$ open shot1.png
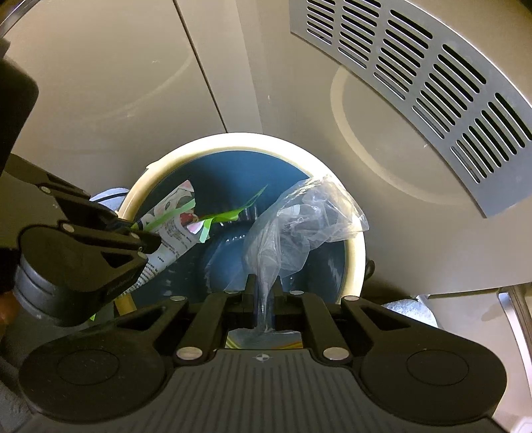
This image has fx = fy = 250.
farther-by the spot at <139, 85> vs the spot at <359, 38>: 4 inches
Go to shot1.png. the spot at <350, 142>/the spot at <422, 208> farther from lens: the spot at <350, 142>
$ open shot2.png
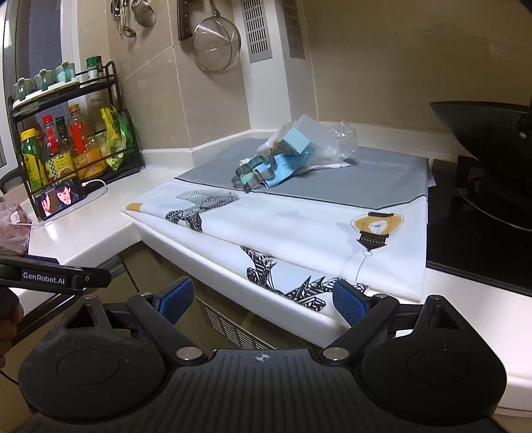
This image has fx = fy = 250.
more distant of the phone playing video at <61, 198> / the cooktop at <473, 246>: the phone playing video
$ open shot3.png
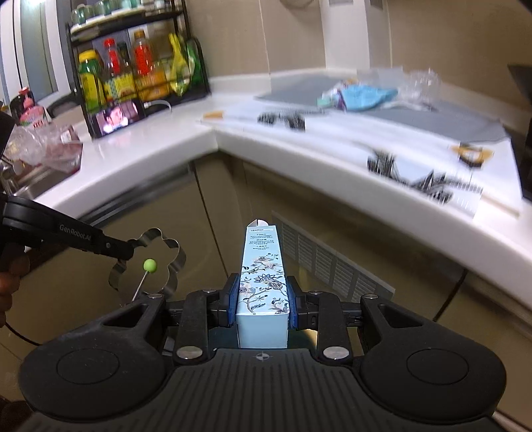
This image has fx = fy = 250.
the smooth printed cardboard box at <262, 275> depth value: 5 inches
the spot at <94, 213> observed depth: 13 inches
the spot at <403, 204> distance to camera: 7 inches
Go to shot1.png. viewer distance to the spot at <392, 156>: 8 inches
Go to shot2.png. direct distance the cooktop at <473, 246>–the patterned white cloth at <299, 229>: 8 inches
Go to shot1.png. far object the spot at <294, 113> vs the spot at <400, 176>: the spot at <294, 113>
